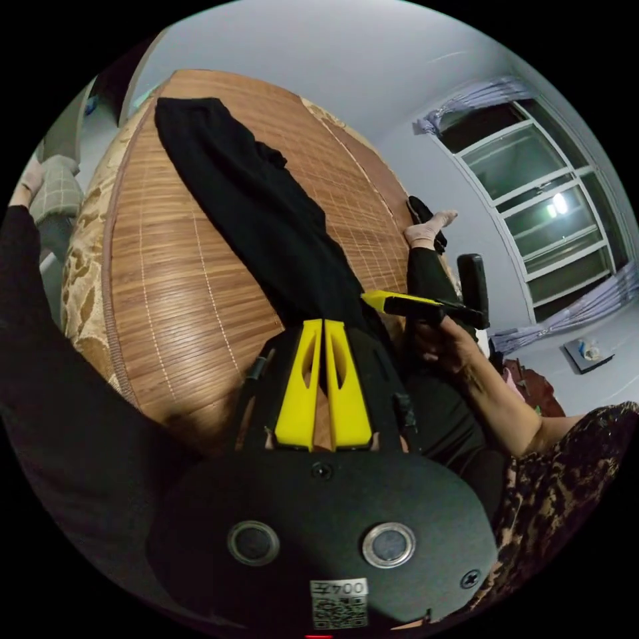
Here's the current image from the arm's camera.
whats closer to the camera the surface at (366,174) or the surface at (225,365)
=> The surface at (225,365).
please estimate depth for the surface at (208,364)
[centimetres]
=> About 19.4 cm.
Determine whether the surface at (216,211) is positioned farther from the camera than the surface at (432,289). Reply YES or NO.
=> NO.
